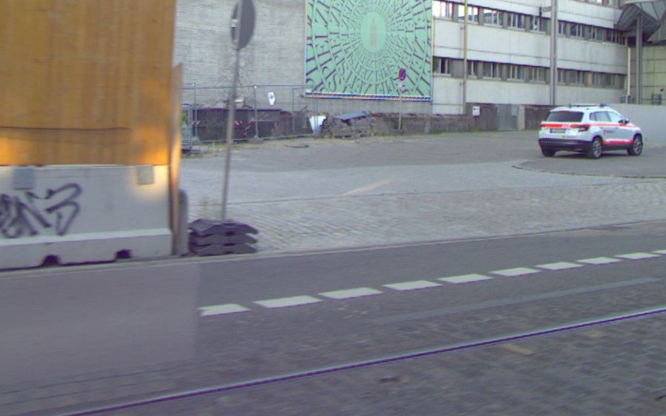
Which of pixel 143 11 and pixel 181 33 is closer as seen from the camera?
pixel 143 11

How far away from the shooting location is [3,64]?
24.5ft

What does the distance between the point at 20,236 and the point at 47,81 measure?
155 centimetres

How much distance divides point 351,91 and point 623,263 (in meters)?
30.5

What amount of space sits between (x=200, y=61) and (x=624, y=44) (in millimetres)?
38534

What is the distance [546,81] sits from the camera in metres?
50.0

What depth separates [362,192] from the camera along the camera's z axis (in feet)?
46.6

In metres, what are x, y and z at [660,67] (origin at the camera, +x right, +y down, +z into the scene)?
(22.63, -9.60, 57.77)

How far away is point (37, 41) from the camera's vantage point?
7.64 m

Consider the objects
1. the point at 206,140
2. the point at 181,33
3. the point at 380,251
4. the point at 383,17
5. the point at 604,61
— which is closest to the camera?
the point at 380,251

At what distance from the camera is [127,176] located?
27.8 ft

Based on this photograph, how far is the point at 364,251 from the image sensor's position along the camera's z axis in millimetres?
9300

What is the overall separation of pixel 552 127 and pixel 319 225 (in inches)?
671

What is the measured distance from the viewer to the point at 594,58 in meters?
56.3

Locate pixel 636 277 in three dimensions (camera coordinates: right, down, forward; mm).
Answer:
(2838, 597, 8079)

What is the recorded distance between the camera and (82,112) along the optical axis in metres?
8.07

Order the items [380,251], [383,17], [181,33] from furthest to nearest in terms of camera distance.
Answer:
[383,17] > [181,33] > [380,251]

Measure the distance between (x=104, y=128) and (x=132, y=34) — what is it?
104 cm

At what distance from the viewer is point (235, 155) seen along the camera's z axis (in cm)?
2019

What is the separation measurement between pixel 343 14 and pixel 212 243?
30115 mm

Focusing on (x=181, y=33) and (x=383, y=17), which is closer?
(x=181, y=33)

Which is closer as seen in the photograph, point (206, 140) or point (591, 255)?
point (591, 255)

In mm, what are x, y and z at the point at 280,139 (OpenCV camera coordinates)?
(-1795, -2208, 26391)
